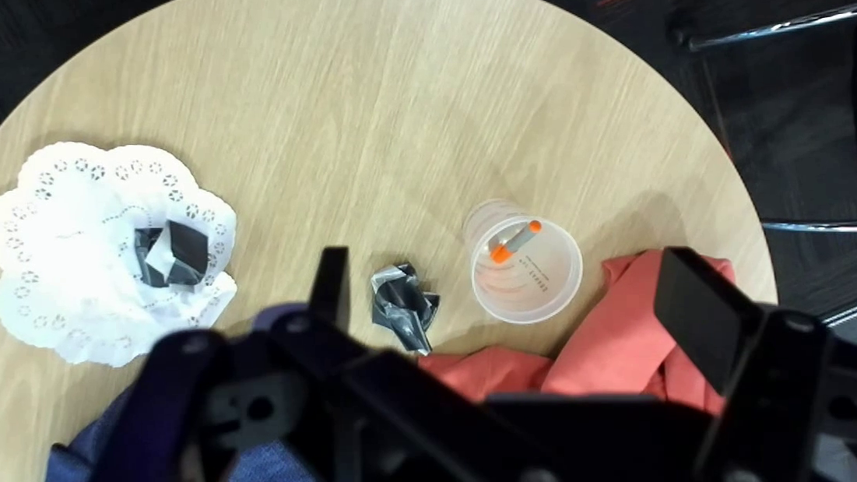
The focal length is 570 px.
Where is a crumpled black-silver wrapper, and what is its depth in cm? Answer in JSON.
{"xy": [403, 304], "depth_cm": 54.4}
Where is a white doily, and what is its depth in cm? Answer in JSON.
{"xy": [71, 248], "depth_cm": 53.6}
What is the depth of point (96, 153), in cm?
52.2
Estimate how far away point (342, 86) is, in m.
0.524
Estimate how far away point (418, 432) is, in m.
0.080
